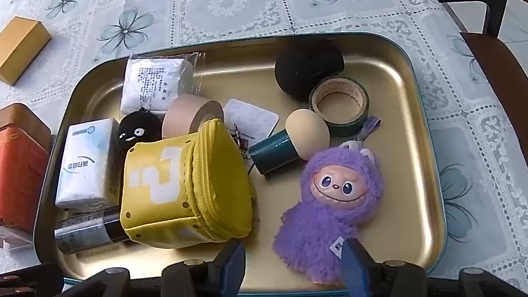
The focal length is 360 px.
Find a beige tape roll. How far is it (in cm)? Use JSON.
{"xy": [189, 110], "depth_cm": 24.9}
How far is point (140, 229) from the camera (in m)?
0.205
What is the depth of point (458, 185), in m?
0.262
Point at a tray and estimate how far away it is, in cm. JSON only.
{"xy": [408, 228], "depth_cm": 24.8}
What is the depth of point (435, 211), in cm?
23.3
